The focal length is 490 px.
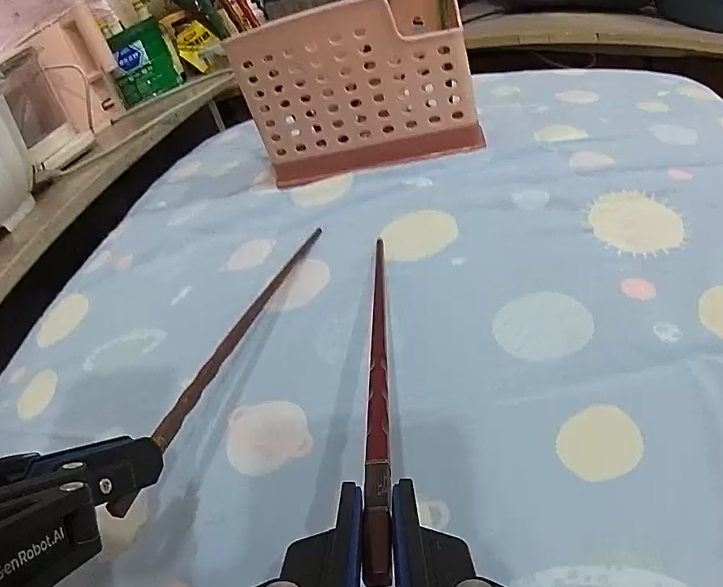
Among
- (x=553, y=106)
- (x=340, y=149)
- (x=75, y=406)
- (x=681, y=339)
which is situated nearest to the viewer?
(x=681, y=339)

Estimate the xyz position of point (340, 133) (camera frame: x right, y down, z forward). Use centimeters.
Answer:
(-1.7, -13.2, 39.0)

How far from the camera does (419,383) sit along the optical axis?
0.218 metres

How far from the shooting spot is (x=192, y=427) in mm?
238

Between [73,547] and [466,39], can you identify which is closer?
[73,547]

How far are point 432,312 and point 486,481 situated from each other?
0.101 metres

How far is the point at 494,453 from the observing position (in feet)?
0.589

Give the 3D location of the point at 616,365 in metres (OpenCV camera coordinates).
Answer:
(0.112, 0.028, 0.193)

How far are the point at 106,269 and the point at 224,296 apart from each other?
0.610 ft

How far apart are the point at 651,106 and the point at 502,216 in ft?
0.866

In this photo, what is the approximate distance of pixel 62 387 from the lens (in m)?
0.306

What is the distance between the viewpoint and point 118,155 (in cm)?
52.6

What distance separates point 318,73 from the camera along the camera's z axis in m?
0.357

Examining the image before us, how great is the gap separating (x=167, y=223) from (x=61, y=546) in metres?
0.411

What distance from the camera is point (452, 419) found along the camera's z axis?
19.9 cm

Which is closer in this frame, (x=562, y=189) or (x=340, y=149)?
(x=562, y=189)

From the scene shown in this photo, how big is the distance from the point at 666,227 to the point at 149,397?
32.5 cm

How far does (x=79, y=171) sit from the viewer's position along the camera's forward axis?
0.554m

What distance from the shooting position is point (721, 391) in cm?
16.5

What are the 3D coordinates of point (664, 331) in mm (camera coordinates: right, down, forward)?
(142, 13, 199)

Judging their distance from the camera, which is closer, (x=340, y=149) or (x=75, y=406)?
(x=75, y=406)

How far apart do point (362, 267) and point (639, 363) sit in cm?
16.9

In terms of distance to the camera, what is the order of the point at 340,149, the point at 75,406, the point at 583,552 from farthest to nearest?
the point at 340,149 → the point at 75,406 → the point at 583,552
